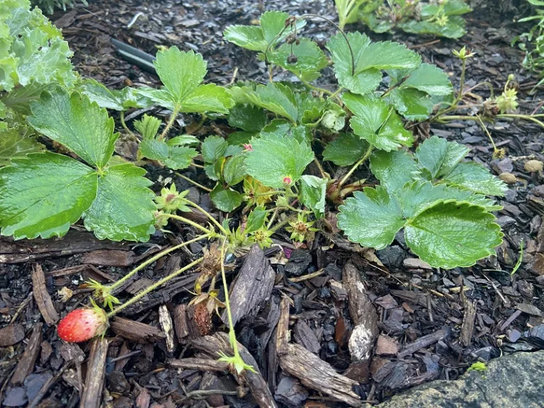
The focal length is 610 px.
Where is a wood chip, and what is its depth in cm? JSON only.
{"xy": [360, 314], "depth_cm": 34.4}
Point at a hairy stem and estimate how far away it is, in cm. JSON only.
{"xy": [152, 261], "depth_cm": 34.4}
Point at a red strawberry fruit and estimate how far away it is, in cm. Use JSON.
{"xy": [83, 324], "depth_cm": 30.8}
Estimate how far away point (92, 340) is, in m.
0.319
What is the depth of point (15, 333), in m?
0.317
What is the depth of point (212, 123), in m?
0.446
